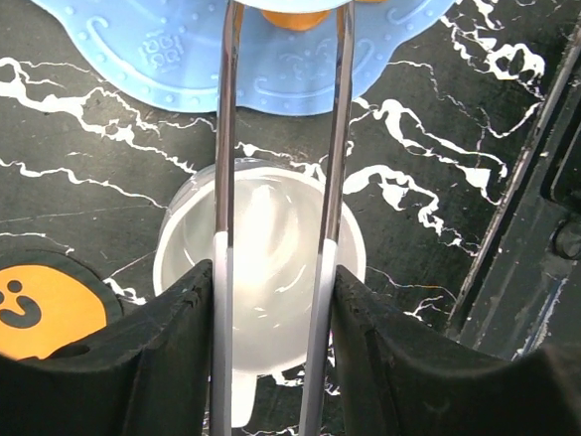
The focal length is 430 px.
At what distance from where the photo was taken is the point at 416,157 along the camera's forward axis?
0.277 m

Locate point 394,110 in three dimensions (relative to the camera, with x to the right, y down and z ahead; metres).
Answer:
(0.064, -0.066, 0.267)

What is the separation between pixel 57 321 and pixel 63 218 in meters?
0.060

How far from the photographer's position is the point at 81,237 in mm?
237

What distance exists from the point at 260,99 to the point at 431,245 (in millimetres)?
152

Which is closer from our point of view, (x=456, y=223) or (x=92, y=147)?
(x=92, y=147)

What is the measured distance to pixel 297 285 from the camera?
208mm

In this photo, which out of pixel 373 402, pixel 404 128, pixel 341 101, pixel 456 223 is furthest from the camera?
pixel 456 223

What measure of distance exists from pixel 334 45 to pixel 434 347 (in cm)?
20.4

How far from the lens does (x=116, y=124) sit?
0.754 ft

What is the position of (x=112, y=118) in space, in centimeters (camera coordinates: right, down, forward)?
(-9.6, -5.4, 22.9)

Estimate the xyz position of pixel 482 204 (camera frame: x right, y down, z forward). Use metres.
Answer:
(0.131, -0.010, 0.296)

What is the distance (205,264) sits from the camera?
0.137 metres

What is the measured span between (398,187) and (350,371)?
200mm

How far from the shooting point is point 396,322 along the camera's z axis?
0.301ft

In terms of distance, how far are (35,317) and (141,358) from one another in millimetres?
212

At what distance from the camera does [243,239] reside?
0.721ft

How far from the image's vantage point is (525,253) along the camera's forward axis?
31.5 centimetres

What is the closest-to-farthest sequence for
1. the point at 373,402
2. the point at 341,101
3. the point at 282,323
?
the point at 373,402 → the point at 341,101 → the point at 282,323

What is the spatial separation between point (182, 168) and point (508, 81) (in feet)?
0.707

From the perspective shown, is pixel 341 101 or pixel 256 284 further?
pixel 256 284

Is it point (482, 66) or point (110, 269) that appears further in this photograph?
point (482, 66)

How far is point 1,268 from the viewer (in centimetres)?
22.9
